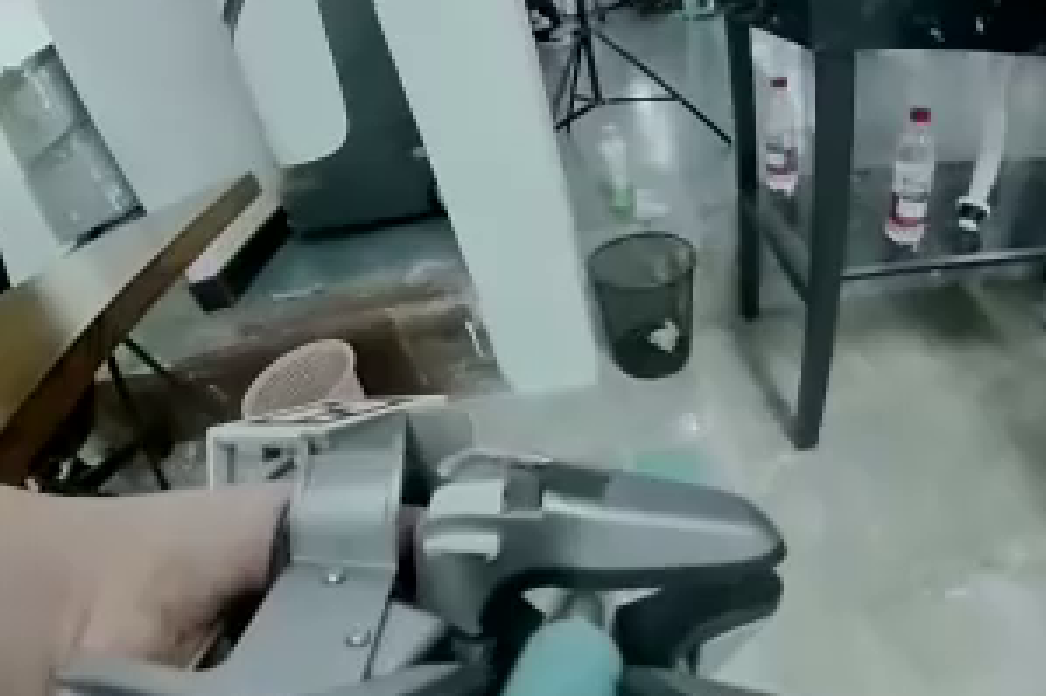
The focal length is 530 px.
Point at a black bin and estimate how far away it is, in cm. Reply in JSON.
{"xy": [641, 299], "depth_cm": 110.1}
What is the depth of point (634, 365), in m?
1.26
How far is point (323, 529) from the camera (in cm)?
13.2
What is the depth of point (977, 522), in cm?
80.3
